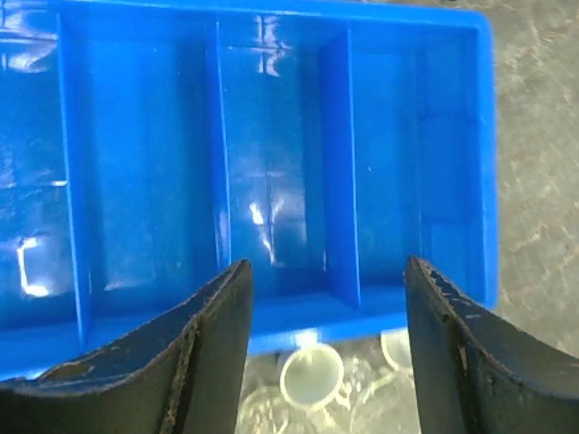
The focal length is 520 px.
How much more depth does the spot at [306, 61] have than the spot at [308, 19]? Answer in mm. Digits only.
Answer:
82
Nearer to camera: the spot at [71, 205], or the spot at [546, 291]?
Answer:
spot at [71, 205]
Estimate how far from the lens the spot at [523, 163] is. Answer in mm. Digits only.
Answer:
438
